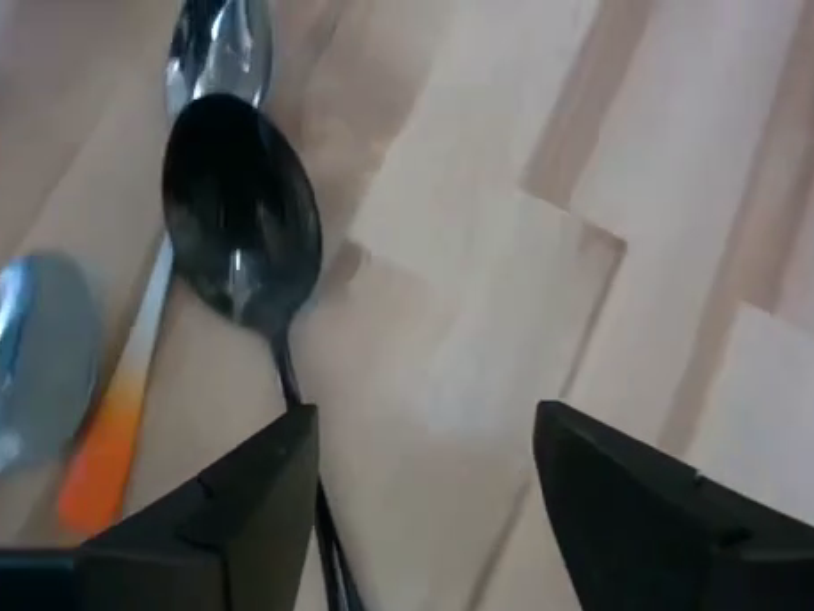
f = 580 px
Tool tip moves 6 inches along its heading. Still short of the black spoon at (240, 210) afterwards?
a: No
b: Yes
a
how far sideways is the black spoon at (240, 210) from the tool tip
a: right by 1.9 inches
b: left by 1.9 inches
b
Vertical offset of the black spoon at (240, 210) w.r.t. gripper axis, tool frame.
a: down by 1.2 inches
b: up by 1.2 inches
b
